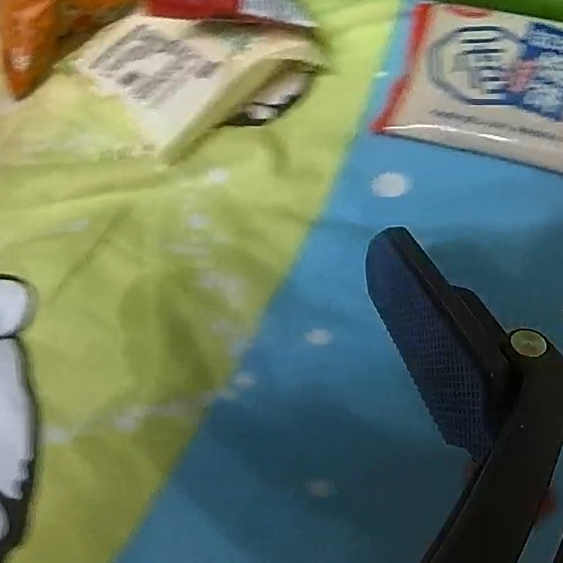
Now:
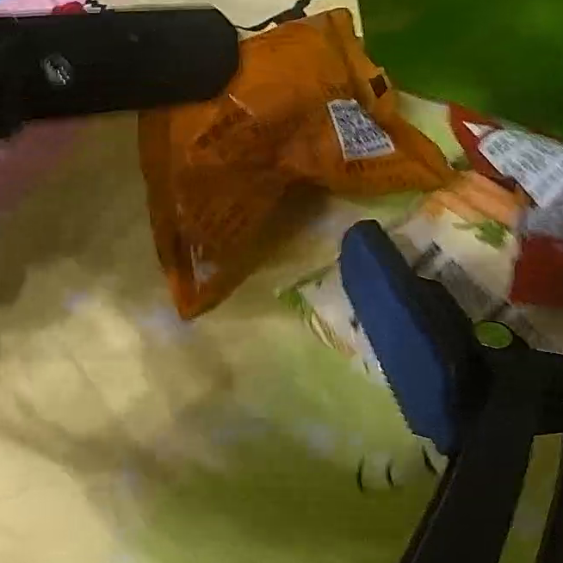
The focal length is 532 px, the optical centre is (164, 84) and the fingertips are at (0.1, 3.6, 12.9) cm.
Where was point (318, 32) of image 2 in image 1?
out of view
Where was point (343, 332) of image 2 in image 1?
[87, 71]
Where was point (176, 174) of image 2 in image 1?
[3, 14]
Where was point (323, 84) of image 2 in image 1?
out of view
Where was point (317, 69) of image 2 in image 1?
out of view
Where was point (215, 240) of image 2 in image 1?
[24, 44]
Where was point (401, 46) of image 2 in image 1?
out of view
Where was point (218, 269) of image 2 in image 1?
[30, 60]
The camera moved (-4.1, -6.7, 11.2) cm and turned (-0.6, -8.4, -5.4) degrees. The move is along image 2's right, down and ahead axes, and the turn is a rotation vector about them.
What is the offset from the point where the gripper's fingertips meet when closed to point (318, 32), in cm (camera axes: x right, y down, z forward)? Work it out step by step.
Same point in image 1: out of view, so can't triangulate
Estimated depth ≈ 15.1 cm
Right of the camera = (x - centre x) · depth / focal length = (318 - 164) · 15.1 / 532 = 4.4 cm
Down from the camera = (y - centre y) · depth / focal length = (32 - 84) · 15.1 / 532 = -1.5 cm
Offset = (right, down, depth) - fingertips = (4.4, -1.5, 15.1) - (0.1, 3.6, 12.9) = (4.3, -5.1, 2.2) cm
If I closed now, would that point be between the fingertips? no
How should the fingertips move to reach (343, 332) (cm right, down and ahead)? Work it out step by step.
Same point in image 1: (87, 71)
Lens distortion: too large to triangulate
Estimated depth ≈ 11.1 cm
Right of the camera ≈ 4.2 cm
Down from the camera ≈ 5.9 cm
Offset = (right, down, depth) - fingertips = (4.2, 5.9, 11.1) - (0.1, 3.6, 12.9) = (4.1, 2.3, -1.8) cm
If I closed now, would that point be between the fingertips? maybe
